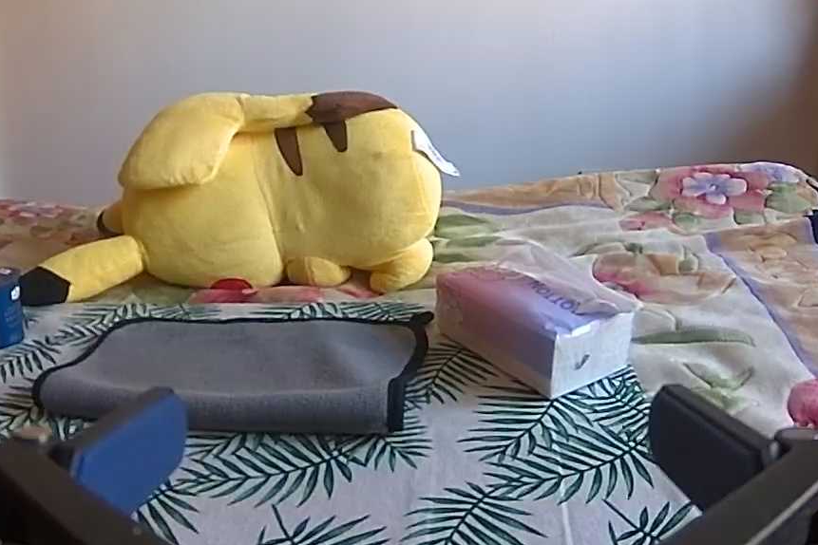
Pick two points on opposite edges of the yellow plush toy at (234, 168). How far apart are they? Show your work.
Real span ≈ 21.4 cm
Endpoints: (232, 94), (239, 278)
Apparent span = √((239 − 232)² + (278 − 94)²) = 184 px
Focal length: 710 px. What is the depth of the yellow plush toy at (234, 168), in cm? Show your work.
Depth = focal length × real span ÷ apparent span = 710 × 21.4 ÷ 184 = 82.6 cm
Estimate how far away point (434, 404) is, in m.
0.51
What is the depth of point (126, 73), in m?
1.79
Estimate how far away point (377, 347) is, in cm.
57.1
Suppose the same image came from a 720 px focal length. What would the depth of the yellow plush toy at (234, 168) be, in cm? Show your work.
Depth = focal length × real span ÷ apparent span = 720 × 21.4 ÷ 184 = 83.7 cm
